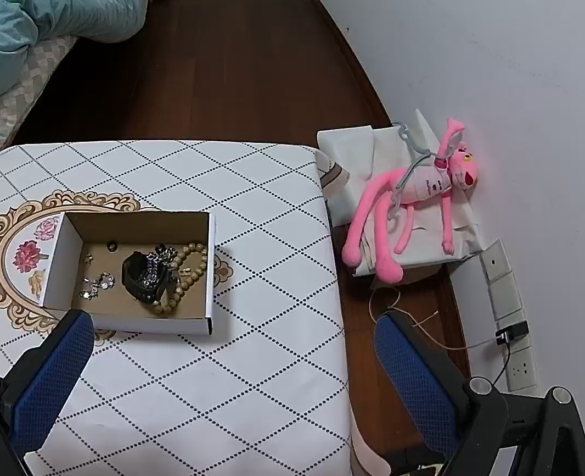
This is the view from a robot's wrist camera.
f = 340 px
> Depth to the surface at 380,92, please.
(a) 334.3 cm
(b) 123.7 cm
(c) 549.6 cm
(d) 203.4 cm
(b)
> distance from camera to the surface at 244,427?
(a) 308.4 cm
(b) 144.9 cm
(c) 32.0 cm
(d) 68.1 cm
(c)
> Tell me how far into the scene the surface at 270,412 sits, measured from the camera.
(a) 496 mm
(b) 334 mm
(b)
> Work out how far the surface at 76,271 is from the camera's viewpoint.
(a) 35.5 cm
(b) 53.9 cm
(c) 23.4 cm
(a)
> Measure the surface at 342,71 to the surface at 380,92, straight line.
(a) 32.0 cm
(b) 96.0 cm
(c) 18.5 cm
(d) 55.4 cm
(a)
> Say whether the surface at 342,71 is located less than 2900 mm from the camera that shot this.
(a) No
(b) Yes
(b)
